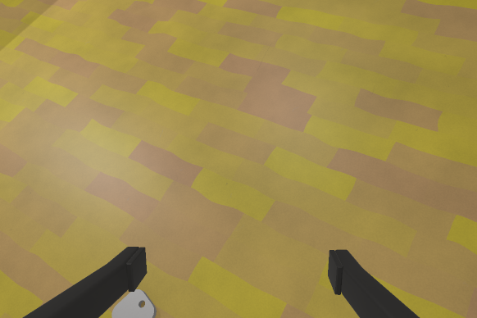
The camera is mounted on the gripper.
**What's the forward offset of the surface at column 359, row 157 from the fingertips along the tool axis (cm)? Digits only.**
7

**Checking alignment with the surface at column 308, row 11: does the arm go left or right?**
right

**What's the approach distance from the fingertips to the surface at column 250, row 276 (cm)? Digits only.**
3

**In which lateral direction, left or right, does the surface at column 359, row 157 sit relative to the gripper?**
right

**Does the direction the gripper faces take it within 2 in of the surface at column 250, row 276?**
Yes

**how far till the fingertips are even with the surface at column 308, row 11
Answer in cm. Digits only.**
18

